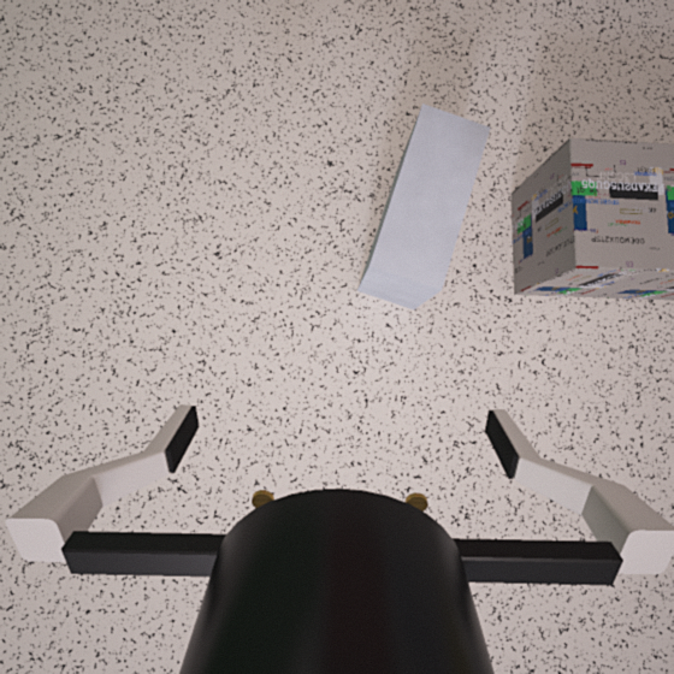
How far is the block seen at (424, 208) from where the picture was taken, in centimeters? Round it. I'd say 24 cm.
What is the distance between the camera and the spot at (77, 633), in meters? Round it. Roughly 0.27 m.
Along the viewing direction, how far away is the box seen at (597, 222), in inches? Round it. About 9 in.
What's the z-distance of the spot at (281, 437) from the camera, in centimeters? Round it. It's roughly 29 cm from the lens.
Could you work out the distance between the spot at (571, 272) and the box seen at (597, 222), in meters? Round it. Roughly 0.03 m in a straight line.
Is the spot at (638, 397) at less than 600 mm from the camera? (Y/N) Y
